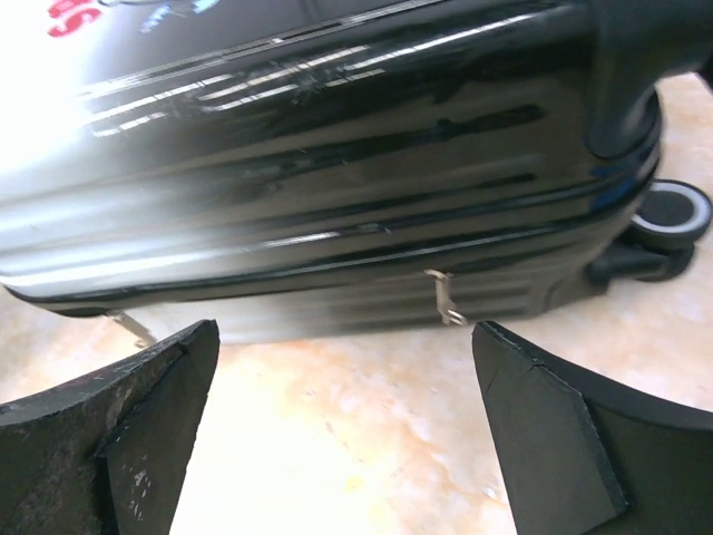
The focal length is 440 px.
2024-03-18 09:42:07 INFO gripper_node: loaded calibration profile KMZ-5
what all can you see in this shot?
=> a shiny black ridged case and two dark gripper fingers on a beige surface
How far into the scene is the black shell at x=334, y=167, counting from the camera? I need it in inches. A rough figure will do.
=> ~7 inches
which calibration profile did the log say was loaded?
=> KMZ-5
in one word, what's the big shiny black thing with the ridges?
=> suitcase
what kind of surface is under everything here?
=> a beige, stone-like surface
